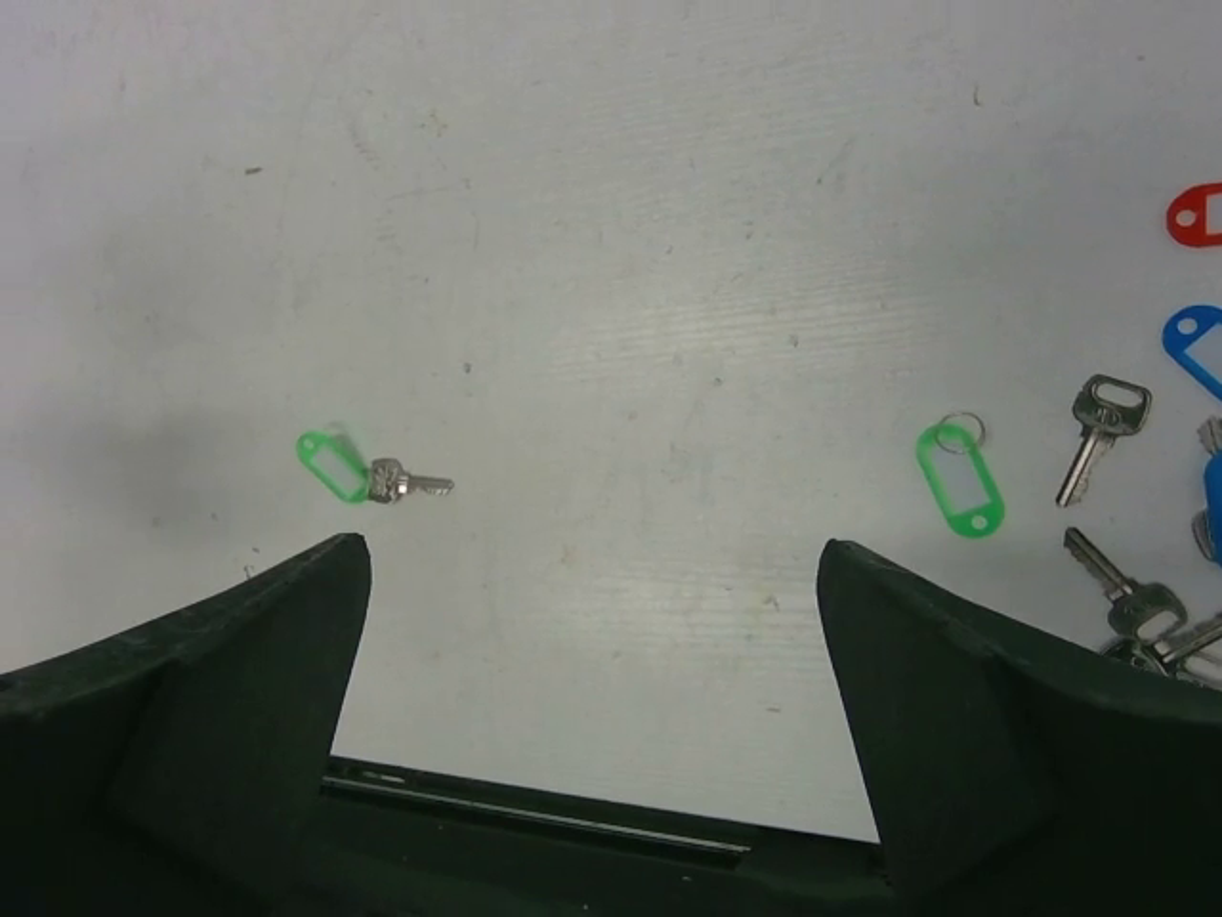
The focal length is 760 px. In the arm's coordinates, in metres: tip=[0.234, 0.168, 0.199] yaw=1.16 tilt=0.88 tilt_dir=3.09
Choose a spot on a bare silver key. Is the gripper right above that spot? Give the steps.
Bare silver key: at (392, 482)
Where the gripper would land: (774, 472)
Error right in the image: about -0.203 m
Error up in the image: about -0.012 m
Image right, in the arm's axes = (cos(yaw), sin(yaw)) = (cos(1.16), sin(1.16)) = (0.399, 0.917)
Image up, in the arm's axes = (-sin(yaw), cos(yaw)) = (-0.917, 0.399)
Move = error right * image right + error up * image up = -0.203 * (0.399, 0.917) + (-0.012) * (-0.917, 0.399) = (-0.070, -0.191) m
New position = tip + move = (0.234, 0.168) + (-0.070, -0.191) = (0.164, -0.023) m
Length of the move = sqrt((-0.070)^2 + (-0.191)^2) = 0.203 m
Lined up (within 0.02 m)? 0.203 >= 0.02, so no
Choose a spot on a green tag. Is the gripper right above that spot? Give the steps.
Green tag: at (965, 491)
Where the gripper would land: (774, 472)
Error right in the image: about 0.077 m
Error up in the image: about -0.005 m
Image right, in the arm's axes = (cos(yaw), sin(yaw)) = (cos(1.16), sin(1.16)) = (0.399, 0.917)
Image up, in the arm's axes = (-sin(yaw), cos(yaw)) = (-0.917, 0.399)
Move = error right * image right + error up * image up = 0.077 * (0.399, 0.917) + (-0.005) * (-0.917, 0.399) = (0.035, 0.069) m
New position = tip + move = (0.234, 0.168) + (0.035, 0.069) = (0.269, 0.237) m
Length of the move = sqrt(0.035^2 + 0.069^2) = 0.077 m
Lined up (within 0.02 m)? 0.077 >= 0.02, so no
